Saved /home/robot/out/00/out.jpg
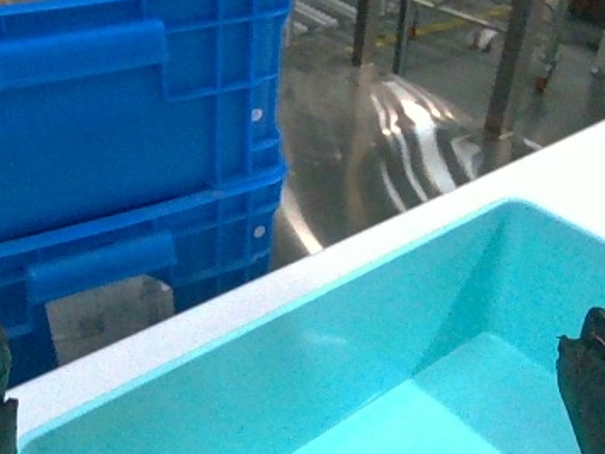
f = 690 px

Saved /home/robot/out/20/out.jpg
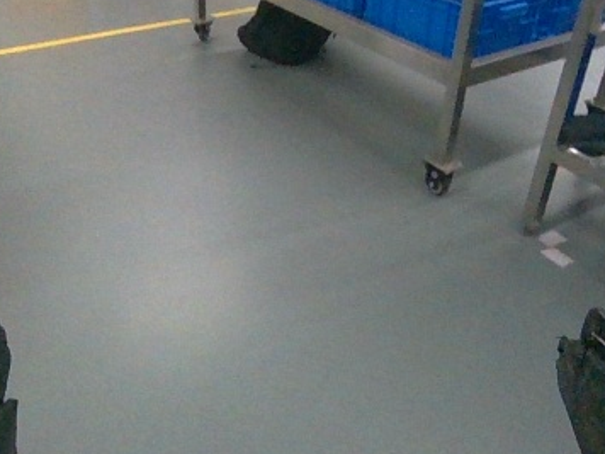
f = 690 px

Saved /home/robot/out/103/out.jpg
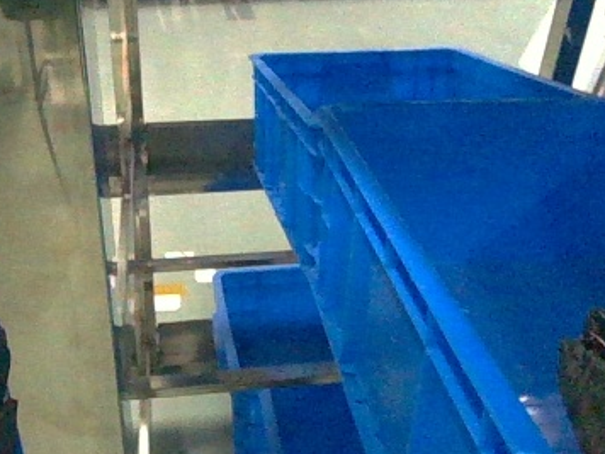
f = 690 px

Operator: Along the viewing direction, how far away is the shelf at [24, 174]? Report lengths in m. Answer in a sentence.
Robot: Along the camera's viewing axis, the shelf at [24, 174] is 0.182 m out.
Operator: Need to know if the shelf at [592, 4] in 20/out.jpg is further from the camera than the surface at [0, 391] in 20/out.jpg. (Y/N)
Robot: Y.
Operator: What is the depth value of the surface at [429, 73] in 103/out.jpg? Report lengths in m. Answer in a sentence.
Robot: Relative to the camera, the surface at [429, 73] in 103/out.jpg sits at a depth of 1.049 m.
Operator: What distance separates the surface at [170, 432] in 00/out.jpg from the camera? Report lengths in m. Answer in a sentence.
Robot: The scene depth at the surface at [170, 432] in 00/out.jpg is 0.310 m.
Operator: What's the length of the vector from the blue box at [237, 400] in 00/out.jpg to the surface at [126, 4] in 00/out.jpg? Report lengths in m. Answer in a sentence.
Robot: The direct distance between the blue box at [237, 400] in 00/out.jpg and the surface at [126, 4] in 00/out.jpg works out to 0.239 m.
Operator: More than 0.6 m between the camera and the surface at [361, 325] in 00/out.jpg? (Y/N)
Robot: N.
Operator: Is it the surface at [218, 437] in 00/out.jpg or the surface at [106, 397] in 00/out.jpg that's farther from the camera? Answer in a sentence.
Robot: Between the surface at [218, 437] in 00/out.jpg and the surface at [106, 397] in 00/out.jpg, the object deeper in the scene is the surface at [218, 437] in 00/out.jpg.
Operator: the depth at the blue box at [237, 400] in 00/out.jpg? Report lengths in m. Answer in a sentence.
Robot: The blue box at [237, 400] in 00/out.jpg is at a depth of 0.332 m.
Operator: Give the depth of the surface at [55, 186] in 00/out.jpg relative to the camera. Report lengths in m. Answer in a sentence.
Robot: The z-distance from the camera to the surface at [55, 186] in 00/out.jpg is 0.442 m.
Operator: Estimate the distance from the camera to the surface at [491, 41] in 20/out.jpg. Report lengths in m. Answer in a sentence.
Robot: The scene depth at the surface at [491, 41] in 20/out.jpg is 1.918 m.
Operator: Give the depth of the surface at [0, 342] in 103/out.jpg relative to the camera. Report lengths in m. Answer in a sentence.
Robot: Looking through the camera, the surface at [0, 342] in 103/out.jpg is about 0.096 m away.
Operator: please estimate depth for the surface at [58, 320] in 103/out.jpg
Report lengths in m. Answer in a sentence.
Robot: The picture puts the surface at [58, 320] in 103/out.jpg at a depth of 0.212 m.
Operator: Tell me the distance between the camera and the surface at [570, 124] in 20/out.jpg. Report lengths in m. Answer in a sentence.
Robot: The camera sees the surface at [570, 124] in 20/out.jpg at a depth of 1.784 m.
